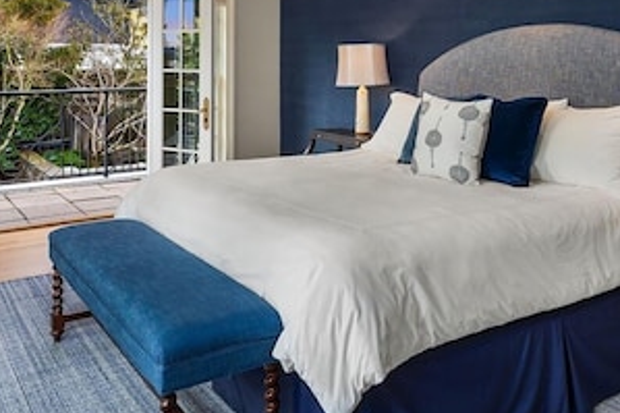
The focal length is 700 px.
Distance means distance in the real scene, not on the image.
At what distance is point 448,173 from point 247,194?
1.04 metres

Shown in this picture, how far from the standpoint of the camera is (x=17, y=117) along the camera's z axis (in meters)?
8.17

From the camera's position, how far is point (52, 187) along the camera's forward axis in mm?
7875

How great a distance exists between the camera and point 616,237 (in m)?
2.94

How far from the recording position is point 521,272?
2610mm

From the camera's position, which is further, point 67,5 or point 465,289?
point 67,5

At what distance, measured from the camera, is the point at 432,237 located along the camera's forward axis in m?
2.47

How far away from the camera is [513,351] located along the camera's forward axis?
2.62 meters

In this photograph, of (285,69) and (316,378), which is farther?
(285,69)

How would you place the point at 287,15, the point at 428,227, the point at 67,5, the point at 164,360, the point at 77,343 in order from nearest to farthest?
1. the point at 164,360
2. the point at 428,227
3. the point at 77,343
4. the point at 287,15
5. the point at 67,5

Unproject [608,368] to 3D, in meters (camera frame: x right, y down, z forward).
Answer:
(1.26, 0.67, 2.98)

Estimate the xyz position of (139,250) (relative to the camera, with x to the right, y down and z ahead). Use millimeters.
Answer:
(-704, 174, 2946)

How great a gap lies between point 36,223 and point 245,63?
7.69 feet

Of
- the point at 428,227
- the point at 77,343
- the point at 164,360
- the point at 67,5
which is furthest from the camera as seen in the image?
the point at 67,5

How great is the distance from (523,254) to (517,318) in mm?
238

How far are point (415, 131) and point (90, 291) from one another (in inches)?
78.0

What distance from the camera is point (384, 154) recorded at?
433cm

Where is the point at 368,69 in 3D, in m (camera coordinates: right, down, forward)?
(0.44, -1.05, 5.23)

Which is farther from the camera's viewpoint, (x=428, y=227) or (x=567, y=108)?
(x=567, y=108)

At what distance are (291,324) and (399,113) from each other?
8.00ft

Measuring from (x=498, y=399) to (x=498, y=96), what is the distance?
2.23m

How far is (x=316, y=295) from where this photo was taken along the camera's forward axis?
222 centimetres

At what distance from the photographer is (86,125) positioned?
8.59 meters
